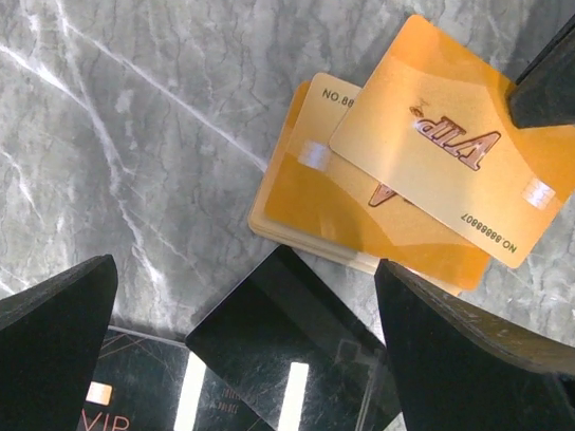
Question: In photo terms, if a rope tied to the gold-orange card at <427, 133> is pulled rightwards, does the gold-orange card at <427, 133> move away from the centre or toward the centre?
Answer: Away from the centre

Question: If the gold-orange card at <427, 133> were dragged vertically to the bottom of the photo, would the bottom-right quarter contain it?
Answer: Yes

